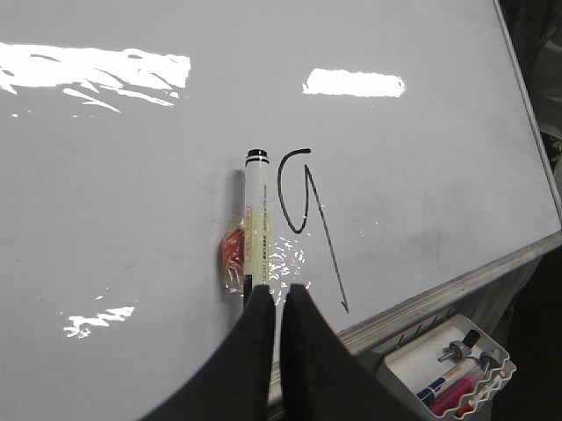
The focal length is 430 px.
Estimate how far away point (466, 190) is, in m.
0.49
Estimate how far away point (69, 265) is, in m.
0.22
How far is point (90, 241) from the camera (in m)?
0.23
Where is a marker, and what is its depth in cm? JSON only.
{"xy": [256, 221], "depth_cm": 26.8}
